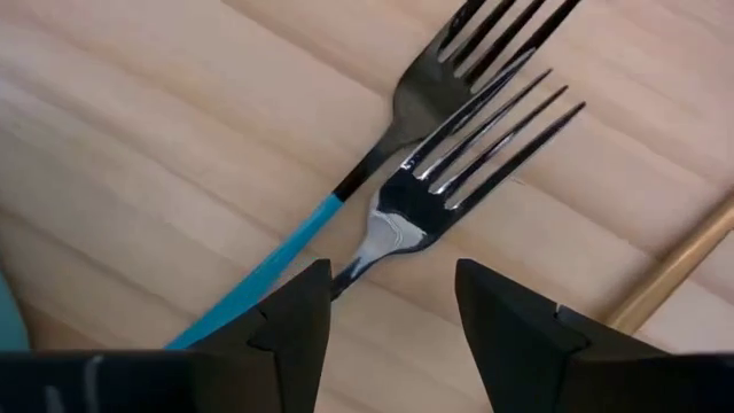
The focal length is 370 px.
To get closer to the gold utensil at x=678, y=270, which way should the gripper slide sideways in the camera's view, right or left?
right
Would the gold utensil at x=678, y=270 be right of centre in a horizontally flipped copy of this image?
no
